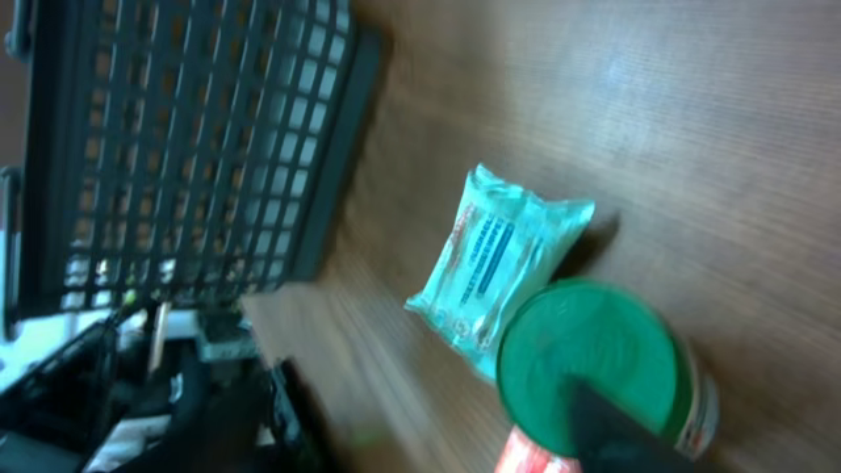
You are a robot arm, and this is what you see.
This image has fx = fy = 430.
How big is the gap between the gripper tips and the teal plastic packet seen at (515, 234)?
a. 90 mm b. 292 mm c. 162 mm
c. 162 mm
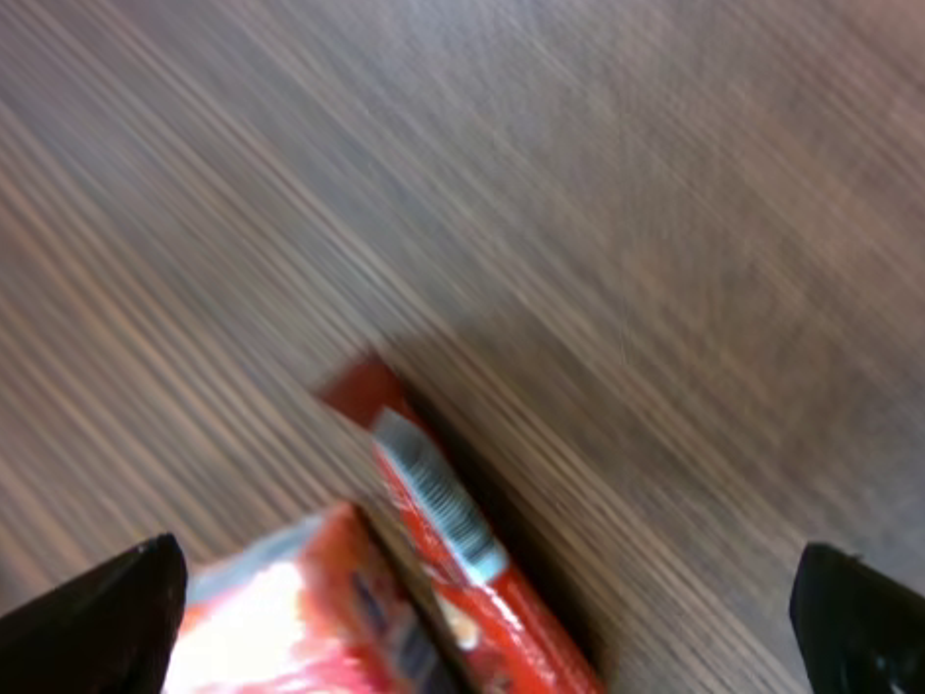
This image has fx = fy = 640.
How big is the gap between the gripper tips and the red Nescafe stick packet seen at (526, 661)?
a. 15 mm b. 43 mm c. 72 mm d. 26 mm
b. 43 mm
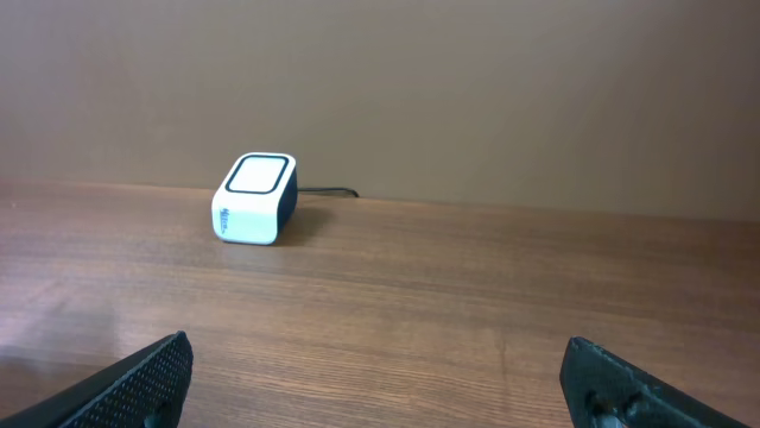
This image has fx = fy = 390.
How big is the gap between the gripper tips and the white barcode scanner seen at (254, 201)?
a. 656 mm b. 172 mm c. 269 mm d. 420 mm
d. 420 mm
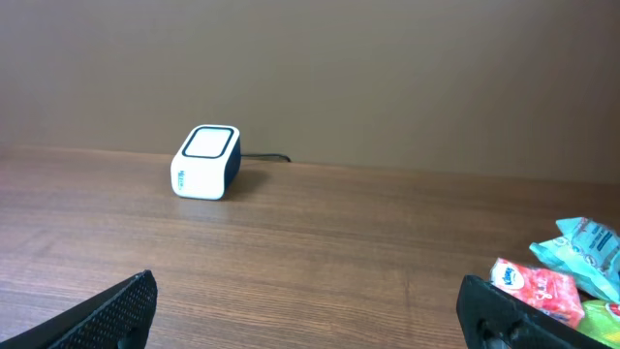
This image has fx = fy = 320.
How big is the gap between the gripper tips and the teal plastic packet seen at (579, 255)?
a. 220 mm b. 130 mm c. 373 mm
c. 373 mm
